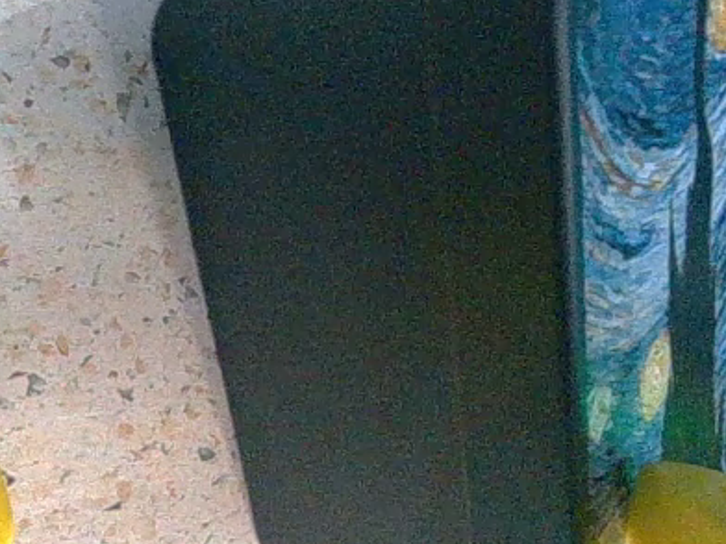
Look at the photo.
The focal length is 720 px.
distance camera the spot at pixel x=169, y=482
I need it in millimetres. No need to be exact. Digits only.
Answer:
135
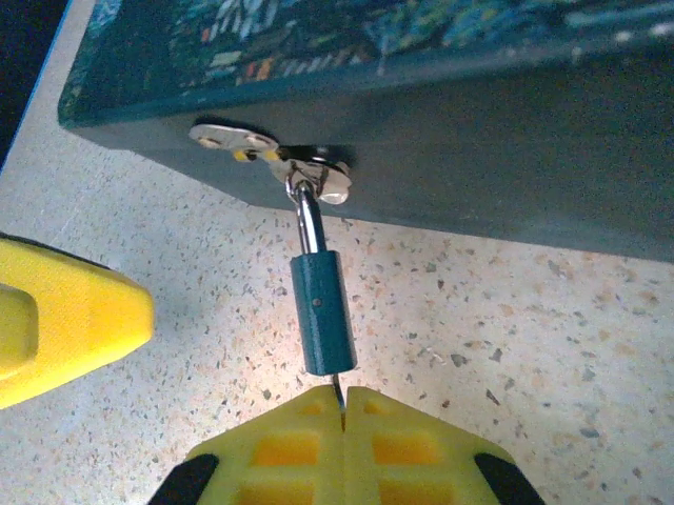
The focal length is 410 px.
distance camera the spot at pixel x=27, y=361
I need it in millimetres. No need to be exact. Digits only.
Answer:
78
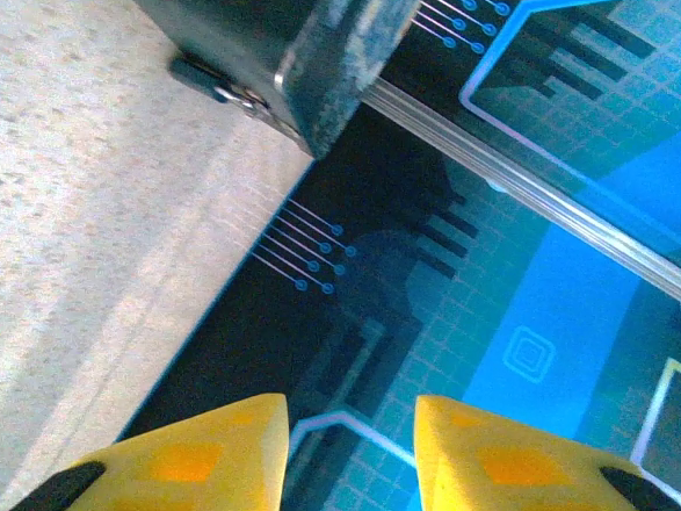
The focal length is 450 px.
distance camera the spot at pixel x=606, y=213
I need it in millimetres. No need to be exact. Digits only.
Answer:
781
